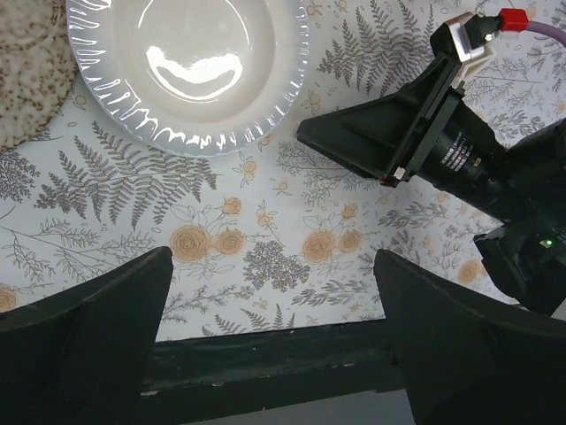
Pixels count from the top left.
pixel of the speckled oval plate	[26, 71]
